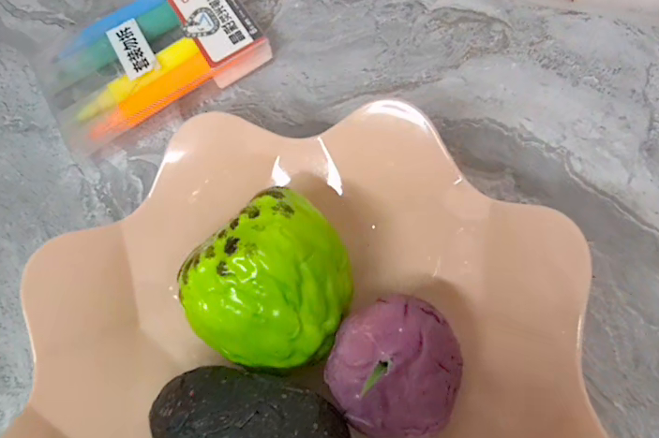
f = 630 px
Question: Should a gripper that must stay clear of the bumpy lime-green ball @ (264, 280) avoid moving left from the purple ball @ (396, 357), as seen by the camera?
(1) yes
(2) no
Answer: (1)

Question: To avoid crossing, the arm entering from the image's right edge should take which object, the bumpy lime-green ball @ (264, 280) or the purple ball @ (396, 357)?
(1) the purple ball
(2) the bumpy lime-green ball
Answer: (1)

